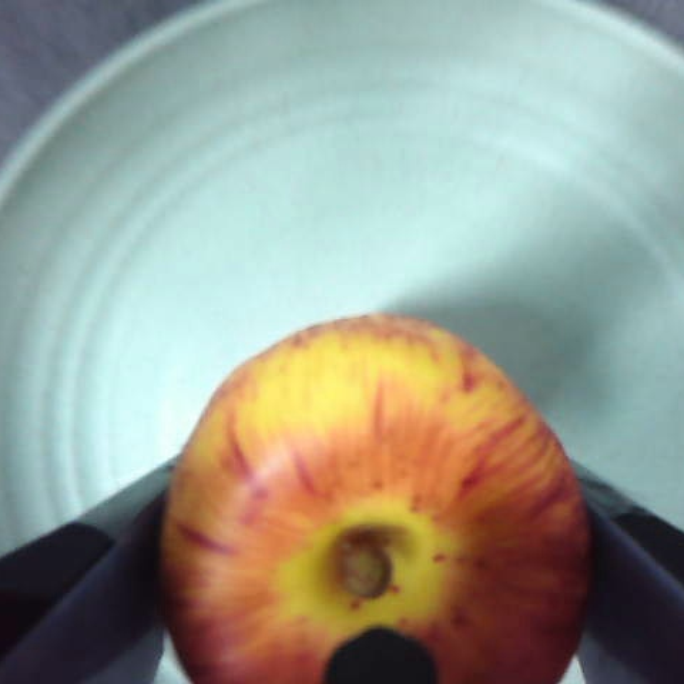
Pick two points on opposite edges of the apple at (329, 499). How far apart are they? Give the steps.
True size ≈ 6.0 cm
Opposite edges: (168, 499), (580, 499)
Size in pixels = 580 - 168 = 412 px
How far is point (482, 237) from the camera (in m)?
0.150
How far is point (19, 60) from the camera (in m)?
0.163
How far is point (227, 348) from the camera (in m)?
0.154
